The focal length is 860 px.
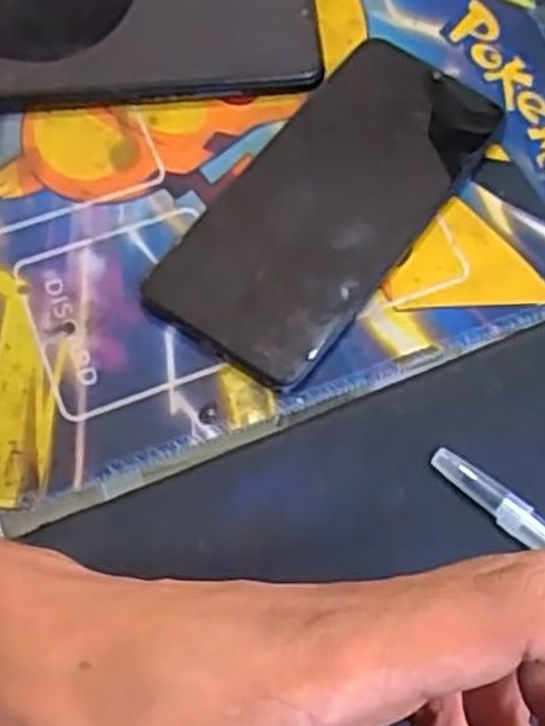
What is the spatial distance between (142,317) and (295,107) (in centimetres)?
11.8

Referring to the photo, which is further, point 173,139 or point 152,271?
point 173,139

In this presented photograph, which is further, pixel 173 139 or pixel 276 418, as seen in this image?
pixel 173 139

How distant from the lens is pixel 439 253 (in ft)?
1.165

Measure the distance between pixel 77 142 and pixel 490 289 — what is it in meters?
0.183

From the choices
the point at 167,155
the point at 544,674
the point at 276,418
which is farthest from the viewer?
the point at 167,155

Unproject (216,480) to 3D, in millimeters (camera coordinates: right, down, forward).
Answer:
(-20, 44, 316)

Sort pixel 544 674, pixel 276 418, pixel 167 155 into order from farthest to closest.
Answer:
pixel 167 155 → pixel 276 418 → pixel 544 674

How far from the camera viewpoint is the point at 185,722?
0.163m

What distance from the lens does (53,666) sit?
0.180m

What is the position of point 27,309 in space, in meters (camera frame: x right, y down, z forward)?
(-0.094, -0.018, 0.351)

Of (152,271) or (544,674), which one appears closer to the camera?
(544,674)

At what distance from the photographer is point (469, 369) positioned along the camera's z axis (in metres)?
0.332

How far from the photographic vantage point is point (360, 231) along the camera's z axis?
1.159 ft

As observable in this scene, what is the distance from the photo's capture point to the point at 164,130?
1.274ft

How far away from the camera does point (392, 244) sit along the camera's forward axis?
35.2cm

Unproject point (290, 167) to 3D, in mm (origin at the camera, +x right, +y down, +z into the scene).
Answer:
(9, -78, 368)

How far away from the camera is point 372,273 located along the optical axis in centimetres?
34.7

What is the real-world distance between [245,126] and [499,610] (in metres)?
0.281

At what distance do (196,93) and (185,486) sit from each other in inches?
6.93

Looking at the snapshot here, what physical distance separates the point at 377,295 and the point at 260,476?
0.087 meters

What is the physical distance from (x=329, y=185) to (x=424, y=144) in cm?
4.4

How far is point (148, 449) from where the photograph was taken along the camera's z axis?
0.320 metres
